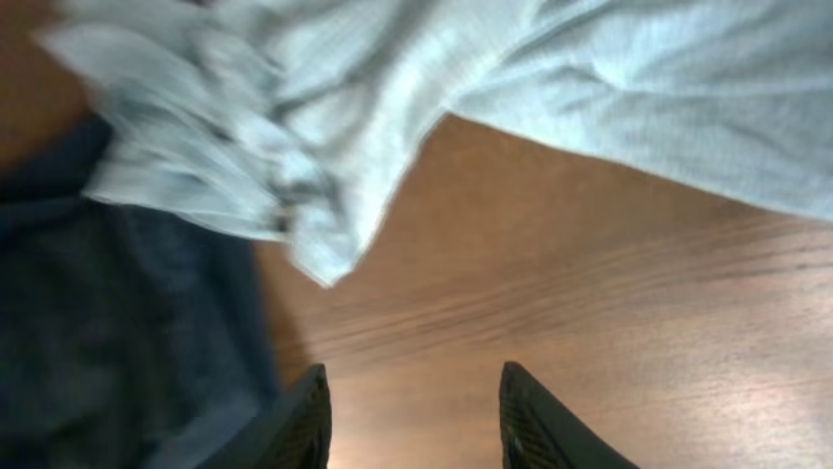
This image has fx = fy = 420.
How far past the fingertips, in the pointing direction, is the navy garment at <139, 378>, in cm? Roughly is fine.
10 cm
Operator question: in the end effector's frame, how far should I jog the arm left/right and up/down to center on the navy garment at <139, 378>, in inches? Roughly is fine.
left by 6 in / down by 4 in
